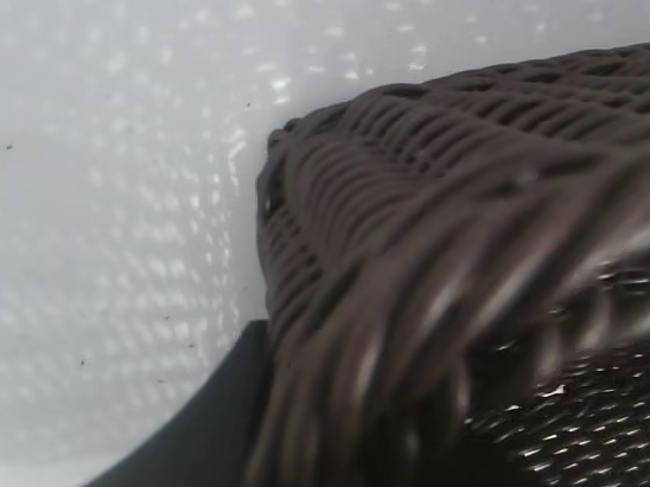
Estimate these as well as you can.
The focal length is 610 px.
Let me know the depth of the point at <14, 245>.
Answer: Around 14.6 centimetres.
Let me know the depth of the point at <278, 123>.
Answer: Around 15.4 centimetres.
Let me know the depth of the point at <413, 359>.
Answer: Around 7.2 centimetres.
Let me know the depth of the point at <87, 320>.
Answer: Around 16.2 centimetres.
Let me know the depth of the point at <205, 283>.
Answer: Around 17.0 centimetres.
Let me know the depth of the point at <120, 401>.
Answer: Around 17.9 centimetres.
